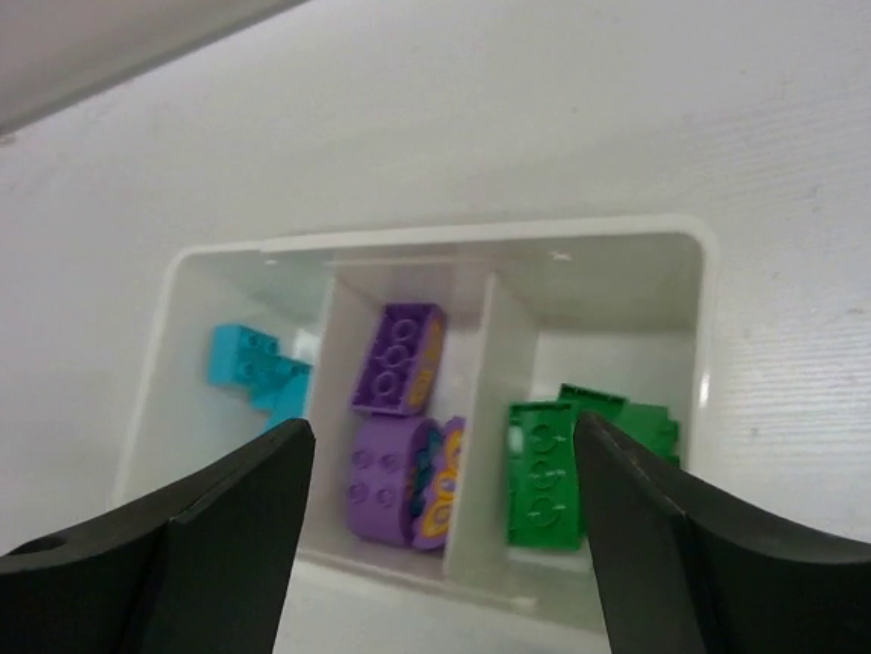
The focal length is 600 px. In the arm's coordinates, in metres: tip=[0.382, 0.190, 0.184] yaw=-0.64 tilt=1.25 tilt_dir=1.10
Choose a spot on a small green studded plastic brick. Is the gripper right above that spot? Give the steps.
Small green studded plastic brick: at (543, 482)
Spot straight below the gripper: (600, 488)
Gap right in the picture: about -0.017 m
Gap up in the picture: about 0.001 m
Picture right, in the arm's axes = (cos(yaw), sin(yaw)) = (cos(-0.64), sin(-0.64)) = (0.802, -0.597)
Picture up, in the arm's axes = (-sin(yaw), cos(yaw)) = (0.597, 0.802)
Move = gap right * picture right + gap up * picture up = -0.017 * (0.802, -0.597) + 0.001 * (0.597, 0.802) = (-0.013, 0.011) m
Goal = tip + move = (0.382, 0.190) + (-0.013, 0.011) = (0.369, 0.201) m
Length of the move = sqrt((-0.013)^2 + 0.011^2) = 0.017 m
Lined up (within 0.02 m)? 0.017 < 0.02, so yes
